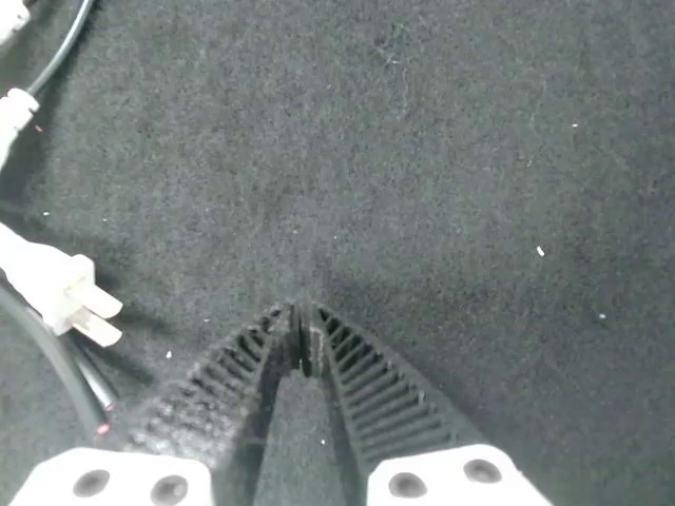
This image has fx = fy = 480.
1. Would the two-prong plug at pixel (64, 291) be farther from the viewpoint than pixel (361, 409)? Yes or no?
yes
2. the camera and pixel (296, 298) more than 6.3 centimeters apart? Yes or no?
yes
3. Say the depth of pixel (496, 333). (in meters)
0.13 meters
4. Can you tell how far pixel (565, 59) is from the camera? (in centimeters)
13 centimeters
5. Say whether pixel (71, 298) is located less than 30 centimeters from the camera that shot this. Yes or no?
yes
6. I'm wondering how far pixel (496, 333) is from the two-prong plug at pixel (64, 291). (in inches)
5 inches
